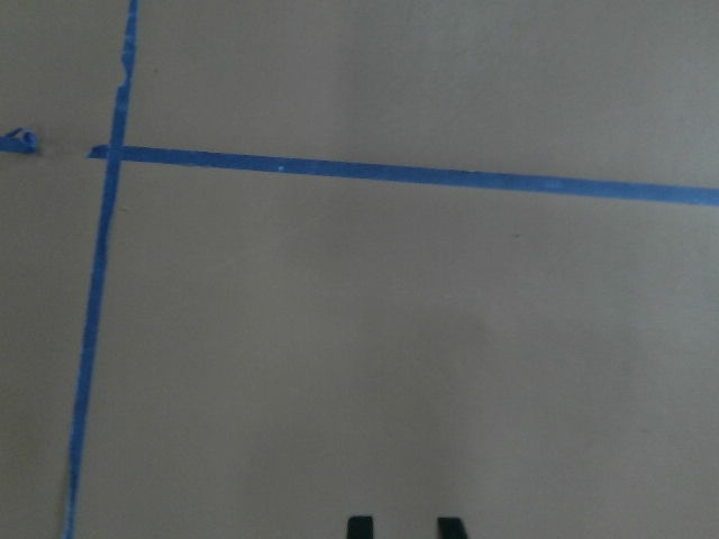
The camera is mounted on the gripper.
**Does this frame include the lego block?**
no

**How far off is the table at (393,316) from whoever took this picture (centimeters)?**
31.4 cm

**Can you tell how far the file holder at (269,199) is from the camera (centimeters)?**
I'd need a view that shows the file holder, and this one doesn't.

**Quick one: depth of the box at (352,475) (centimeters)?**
I don't see the box anywhere in the frame.

